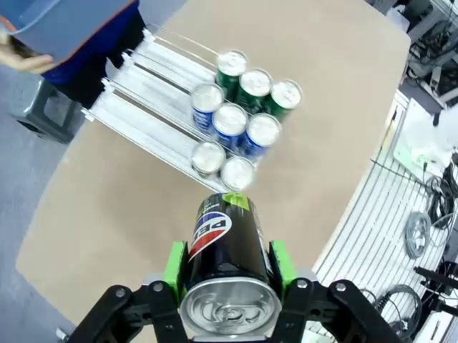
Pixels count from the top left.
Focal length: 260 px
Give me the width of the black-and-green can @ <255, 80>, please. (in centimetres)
4.6 centimetres

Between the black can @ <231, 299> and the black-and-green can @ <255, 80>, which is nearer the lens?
Should be the black can.

